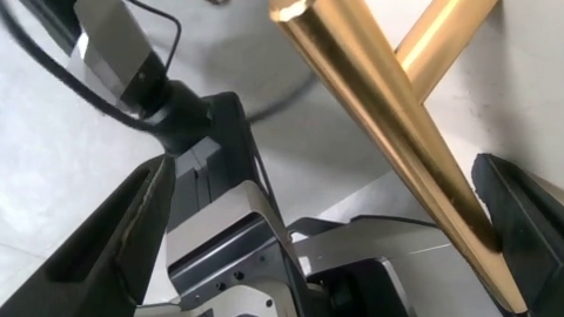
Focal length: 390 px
measured depth of point <273, 169> (mm):
849
camera-to-point <374, 179> distance (mm):
897
point <344, 186> z distance from camera (mm):
905
point <189, 78> range from camera (mm):
684
farther target (point <381, 166>, point <235, 11>):
point <381, 166>
